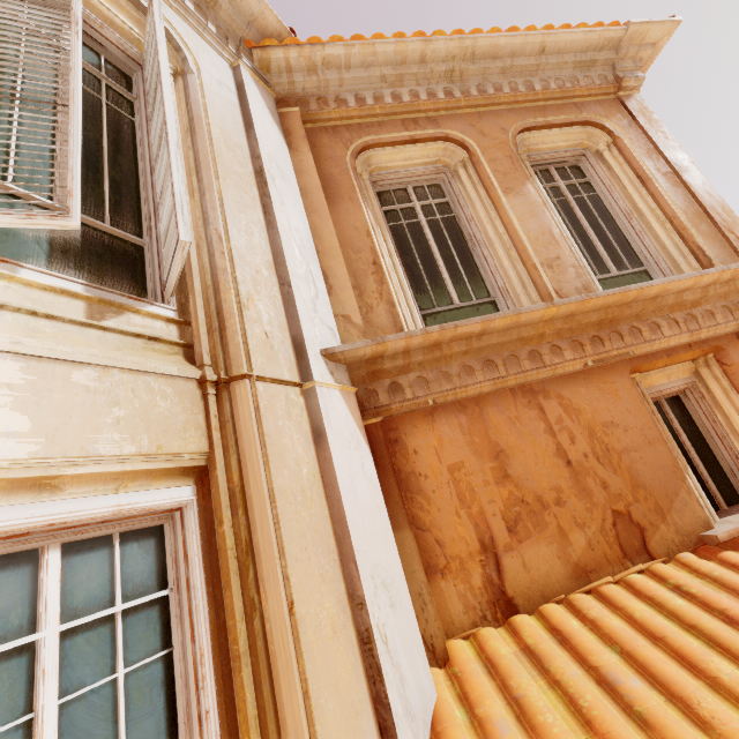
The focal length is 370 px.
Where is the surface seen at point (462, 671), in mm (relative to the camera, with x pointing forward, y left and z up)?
(2545, -640, -2080)

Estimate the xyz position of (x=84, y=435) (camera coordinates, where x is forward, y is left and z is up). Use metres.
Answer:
(1.63, 1.26, -0.29)

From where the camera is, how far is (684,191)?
15.9 ft

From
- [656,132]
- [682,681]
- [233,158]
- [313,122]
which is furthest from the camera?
[656,132]

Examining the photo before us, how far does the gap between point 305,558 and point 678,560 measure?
3.23 metres

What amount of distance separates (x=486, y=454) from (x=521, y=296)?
1888 mm

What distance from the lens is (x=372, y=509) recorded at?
2.67 meters

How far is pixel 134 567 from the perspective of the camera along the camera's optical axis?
6.00ft

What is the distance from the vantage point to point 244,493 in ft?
6.86

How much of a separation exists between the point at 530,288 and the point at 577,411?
1.44 m

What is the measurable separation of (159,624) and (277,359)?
1.61m

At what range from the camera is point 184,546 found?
193cm

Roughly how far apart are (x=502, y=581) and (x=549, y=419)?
1.52 meters

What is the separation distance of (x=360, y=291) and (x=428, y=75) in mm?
3394

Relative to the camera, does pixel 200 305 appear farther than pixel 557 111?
No

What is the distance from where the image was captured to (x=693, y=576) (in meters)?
2.98

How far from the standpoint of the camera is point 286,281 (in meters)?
3.07

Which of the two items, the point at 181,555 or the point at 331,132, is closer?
the point at 181,555

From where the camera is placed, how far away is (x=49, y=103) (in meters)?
2.04

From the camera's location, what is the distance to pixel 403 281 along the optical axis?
4074mm

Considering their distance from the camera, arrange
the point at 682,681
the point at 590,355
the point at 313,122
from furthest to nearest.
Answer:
the point at 313,122 → the point at 590,355 → the point at 682,681

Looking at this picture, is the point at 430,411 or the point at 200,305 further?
the point at 430,411

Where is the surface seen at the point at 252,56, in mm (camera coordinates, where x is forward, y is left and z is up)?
(4273, 1355, 3626)
